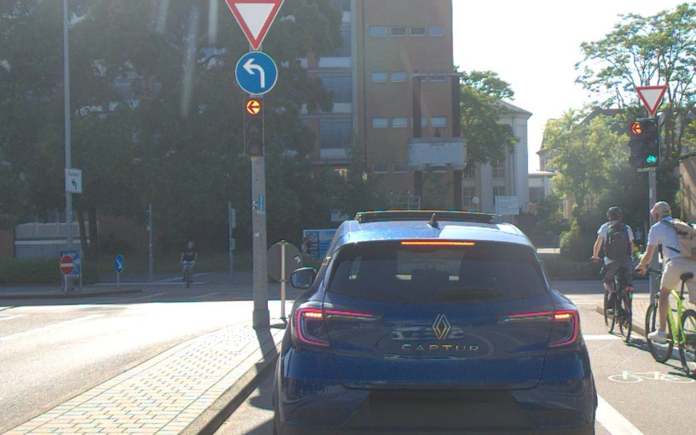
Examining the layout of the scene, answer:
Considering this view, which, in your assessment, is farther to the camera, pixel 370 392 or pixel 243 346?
pixel 243 346

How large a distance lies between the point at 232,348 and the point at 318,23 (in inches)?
1830

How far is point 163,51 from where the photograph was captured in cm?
5132

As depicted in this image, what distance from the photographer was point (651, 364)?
10.5m

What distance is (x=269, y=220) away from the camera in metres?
54.0

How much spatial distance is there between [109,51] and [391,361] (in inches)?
1891

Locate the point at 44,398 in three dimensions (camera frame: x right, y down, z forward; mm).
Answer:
(-2733, 1561, 8901)

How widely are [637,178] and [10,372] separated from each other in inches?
1274

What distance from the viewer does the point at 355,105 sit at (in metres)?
79.6

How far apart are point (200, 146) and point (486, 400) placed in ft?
163

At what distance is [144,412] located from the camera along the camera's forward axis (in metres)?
7.60

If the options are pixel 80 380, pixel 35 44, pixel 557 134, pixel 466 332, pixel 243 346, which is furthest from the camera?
pixel 557 134

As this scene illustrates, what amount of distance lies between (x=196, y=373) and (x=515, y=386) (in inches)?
207

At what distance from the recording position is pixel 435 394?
4.85 meters

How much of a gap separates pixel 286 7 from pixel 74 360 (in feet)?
18.0

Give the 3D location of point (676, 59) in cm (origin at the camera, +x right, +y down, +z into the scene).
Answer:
(2214, -1018, 6311)

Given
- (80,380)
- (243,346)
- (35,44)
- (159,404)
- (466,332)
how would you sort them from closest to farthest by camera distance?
(466,332), (159,404), (80,380), (243,346), (35,44)

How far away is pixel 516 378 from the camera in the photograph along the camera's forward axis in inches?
189

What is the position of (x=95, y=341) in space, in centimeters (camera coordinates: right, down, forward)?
(-360, 169, 1404)

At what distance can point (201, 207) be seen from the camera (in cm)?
5163

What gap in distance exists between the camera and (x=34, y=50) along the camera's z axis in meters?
51.1

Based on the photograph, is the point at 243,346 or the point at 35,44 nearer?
the point at 243,346

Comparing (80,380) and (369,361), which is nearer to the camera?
(369,361)
